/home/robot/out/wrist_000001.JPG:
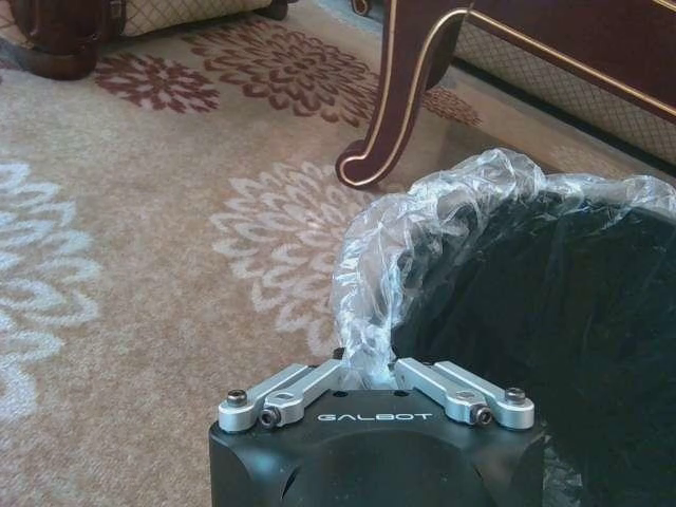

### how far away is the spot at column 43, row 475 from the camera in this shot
30.1 centimetres

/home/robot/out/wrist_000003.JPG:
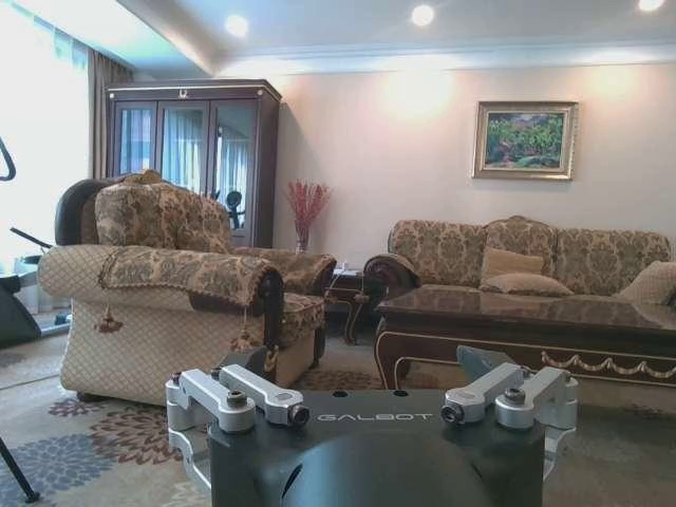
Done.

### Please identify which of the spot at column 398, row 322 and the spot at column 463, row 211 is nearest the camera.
The spot at column 398, row 322

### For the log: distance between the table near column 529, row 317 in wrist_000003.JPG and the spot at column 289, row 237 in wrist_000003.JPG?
267.2 centimetres

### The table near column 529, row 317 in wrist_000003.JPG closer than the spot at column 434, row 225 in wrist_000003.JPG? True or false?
True

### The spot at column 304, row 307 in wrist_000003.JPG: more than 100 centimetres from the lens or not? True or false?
True

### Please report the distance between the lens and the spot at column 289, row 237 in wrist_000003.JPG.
388.1 centimetres

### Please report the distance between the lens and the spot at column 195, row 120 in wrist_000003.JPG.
362.7 centimetres

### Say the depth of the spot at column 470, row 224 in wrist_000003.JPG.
355.6 centimetres

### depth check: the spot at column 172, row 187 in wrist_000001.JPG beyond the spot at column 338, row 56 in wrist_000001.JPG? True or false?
False

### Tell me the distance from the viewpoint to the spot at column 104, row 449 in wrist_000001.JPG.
32.5 centimetres

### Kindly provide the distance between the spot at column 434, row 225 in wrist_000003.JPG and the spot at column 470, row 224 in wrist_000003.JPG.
40.4 centimetres

